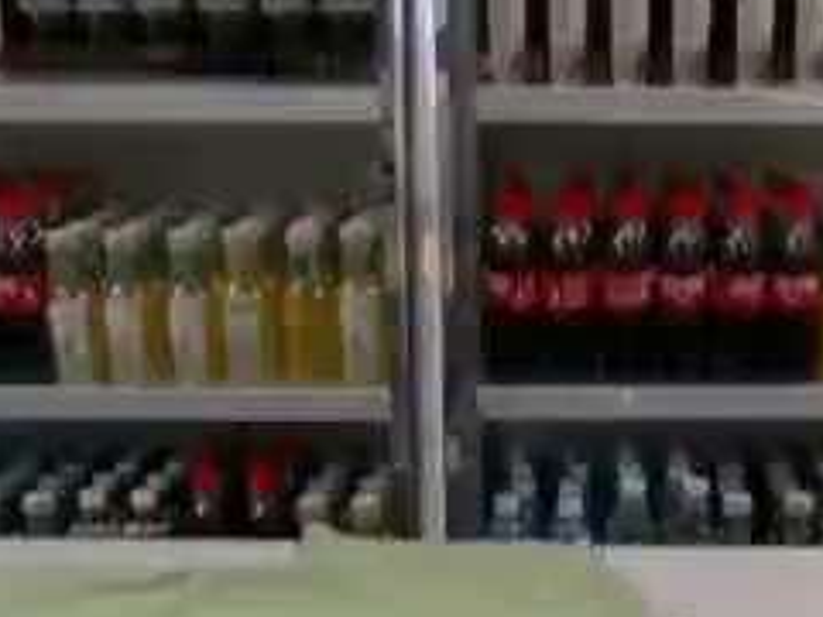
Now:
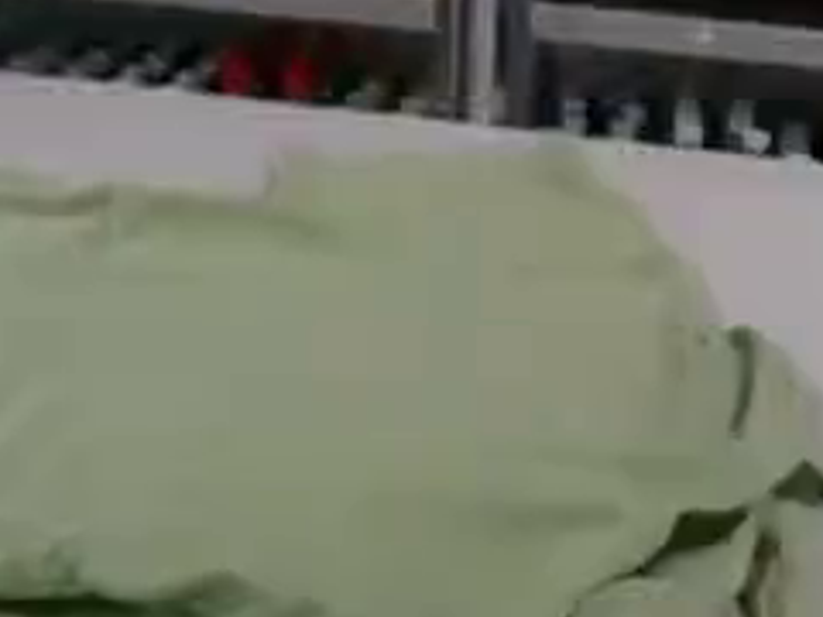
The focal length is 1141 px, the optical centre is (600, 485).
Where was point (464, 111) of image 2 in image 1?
[420, 484]
